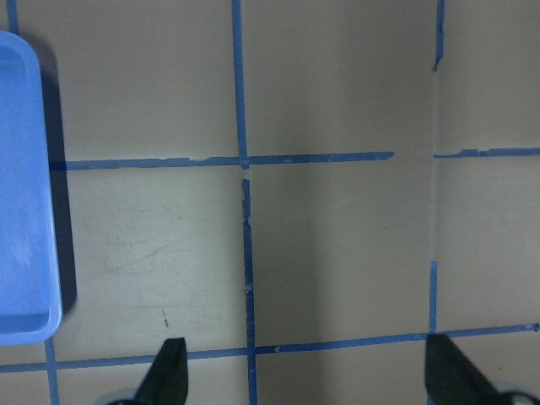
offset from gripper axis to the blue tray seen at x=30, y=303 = 29.5 centimetres left, 9.1 centimetres down.
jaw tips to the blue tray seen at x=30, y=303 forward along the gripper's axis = 28.2 centimetres.
